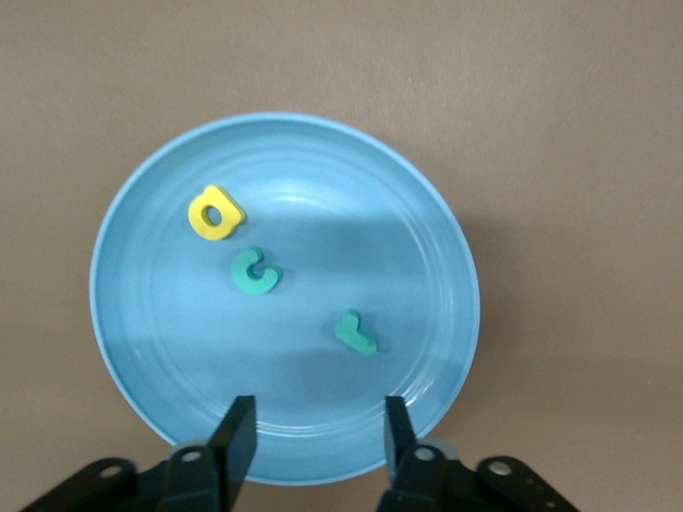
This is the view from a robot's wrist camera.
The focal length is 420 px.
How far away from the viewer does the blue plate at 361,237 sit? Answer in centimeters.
21.9 cm

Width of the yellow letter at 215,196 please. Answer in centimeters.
2.5 cm

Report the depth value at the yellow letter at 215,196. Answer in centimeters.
21.2 cm

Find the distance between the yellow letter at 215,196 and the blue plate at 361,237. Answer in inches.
3.1 in

